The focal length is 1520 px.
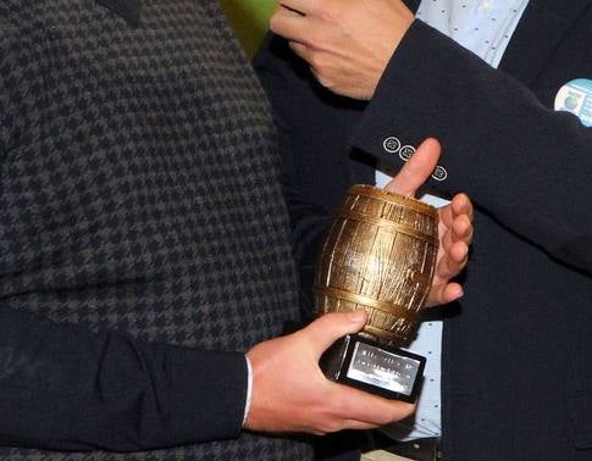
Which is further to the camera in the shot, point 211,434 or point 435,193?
point 435,193

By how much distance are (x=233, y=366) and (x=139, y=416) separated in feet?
0.33

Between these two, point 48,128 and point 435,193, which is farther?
point 435,193

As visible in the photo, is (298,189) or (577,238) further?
(298,189)

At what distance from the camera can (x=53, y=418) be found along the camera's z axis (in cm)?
139

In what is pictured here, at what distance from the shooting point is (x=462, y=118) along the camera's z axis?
159cm

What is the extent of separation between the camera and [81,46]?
1.52 metres

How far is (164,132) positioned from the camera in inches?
61.2

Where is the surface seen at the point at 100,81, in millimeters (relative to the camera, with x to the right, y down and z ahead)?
(-193, -149, 1516)

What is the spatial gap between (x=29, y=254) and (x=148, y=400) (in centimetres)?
18

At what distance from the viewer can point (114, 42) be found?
1561mm

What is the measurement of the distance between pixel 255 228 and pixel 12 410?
373 mm

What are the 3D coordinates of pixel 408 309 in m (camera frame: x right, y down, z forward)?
(0.11, 0.08, 1.46)

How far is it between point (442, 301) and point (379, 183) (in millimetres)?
326

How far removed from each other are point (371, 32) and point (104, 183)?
1.10 feet

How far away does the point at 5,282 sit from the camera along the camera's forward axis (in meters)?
1.45

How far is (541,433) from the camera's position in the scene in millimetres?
1782

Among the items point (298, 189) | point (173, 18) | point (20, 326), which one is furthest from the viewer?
point (298, 189)

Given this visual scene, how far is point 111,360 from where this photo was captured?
55.4 inches

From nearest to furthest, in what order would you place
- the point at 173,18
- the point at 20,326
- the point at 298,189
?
the point at 20,326, the point at 173,18, the point at 298,189

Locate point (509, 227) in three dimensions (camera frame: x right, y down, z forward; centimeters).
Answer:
(23, 0, 167)

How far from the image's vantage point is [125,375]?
1.41 metres

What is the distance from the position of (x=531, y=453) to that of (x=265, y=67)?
659 millimetres
